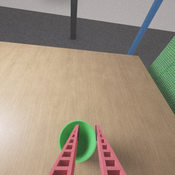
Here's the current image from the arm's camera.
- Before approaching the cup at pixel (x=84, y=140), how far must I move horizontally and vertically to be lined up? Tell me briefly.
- Adjust 0.009 m to the left and 0.145 m down.
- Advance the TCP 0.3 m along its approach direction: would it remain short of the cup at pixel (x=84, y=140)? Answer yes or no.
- no
